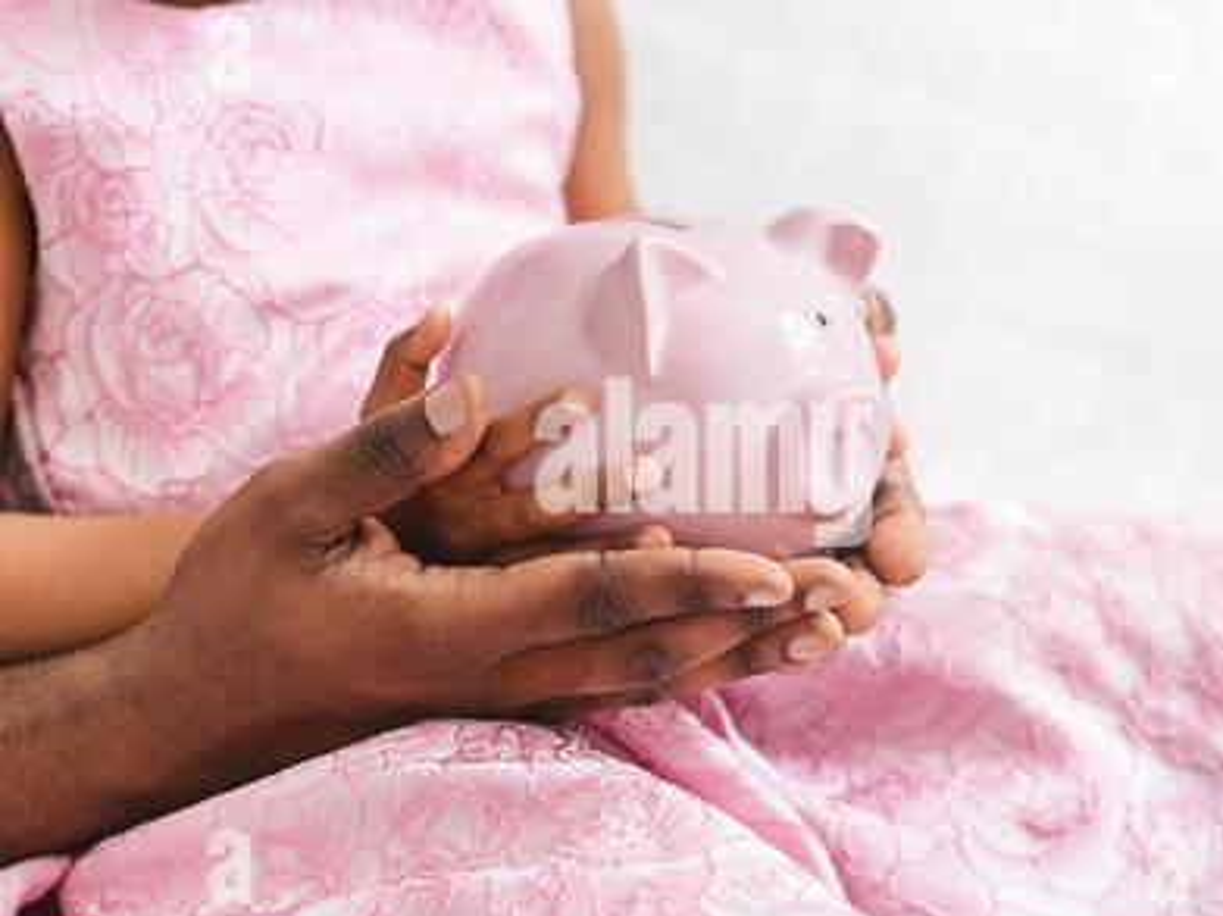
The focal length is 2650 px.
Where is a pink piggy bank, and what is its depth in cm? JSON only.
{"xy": [695, 373], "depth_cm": 74.5}
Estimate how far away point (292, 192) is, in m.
0.932
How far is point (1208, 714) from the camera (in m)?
0.883
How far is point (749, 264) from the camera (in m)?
0.771
